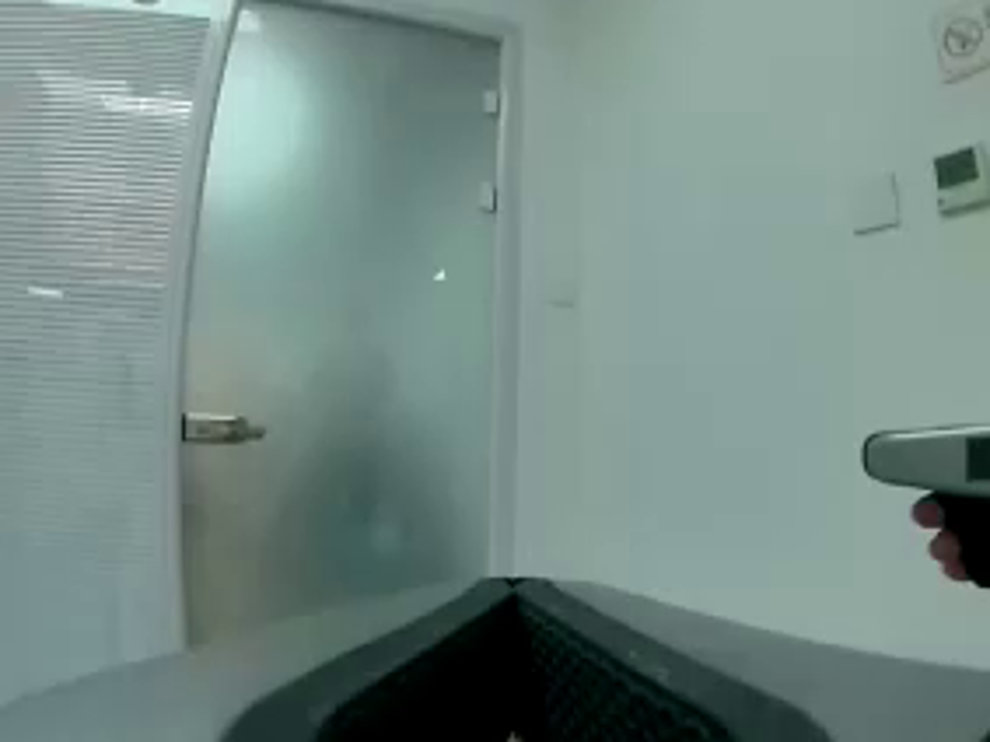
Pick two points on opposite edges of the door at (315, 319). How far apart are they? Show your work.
Actual size: about 79.4 cm
Endpoints: (190, 317), (490, 324)
Size in pixels = sqrt((490 - 190)^2 + (324 - 317)^2) = 300 px
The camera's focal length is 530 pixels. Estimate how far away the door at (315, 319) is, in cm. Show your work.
Distance from the camera = focal length * actual size / size in pixels = 530 * 79.4 / 300 = 140.3 cm
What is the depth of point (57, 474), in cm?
107.7
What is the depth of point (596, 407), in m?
1.390
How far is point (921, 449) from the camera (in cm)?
20.2
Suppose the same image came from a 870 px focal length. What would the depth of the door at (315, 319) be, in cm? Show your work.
Distance from the camera = focal length * actual size / size in pixels = 870 * 79.4 / 300 = 230.3 cm
